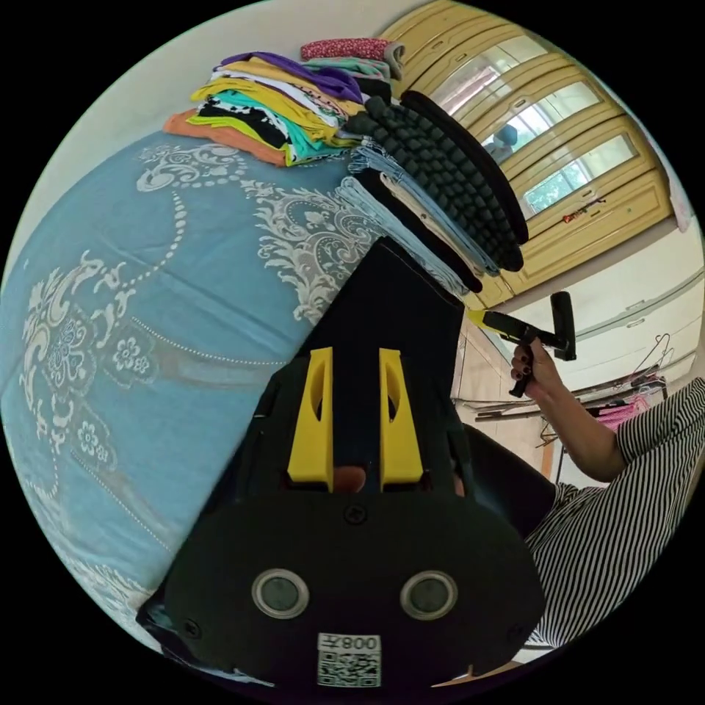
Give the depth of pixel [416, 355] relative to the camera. Roughly 308 millimeters from the viewpoint.
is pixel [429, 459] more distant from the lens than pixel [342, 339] no
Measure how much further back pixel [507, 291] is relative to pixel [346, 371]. Pixel [507, 291] sits 1057 millimeters further back.
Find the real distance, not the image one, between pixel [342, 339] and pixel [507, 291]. My estimate is 1664 millimeters.
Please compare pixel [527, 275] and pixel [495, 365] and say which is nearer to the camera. Closer: pixel [527, 275]
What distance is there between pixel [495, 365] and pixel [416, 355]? Roughly 1752 millimeters.
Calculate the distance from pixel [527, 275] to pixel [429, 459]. roughly 1746 millimeters
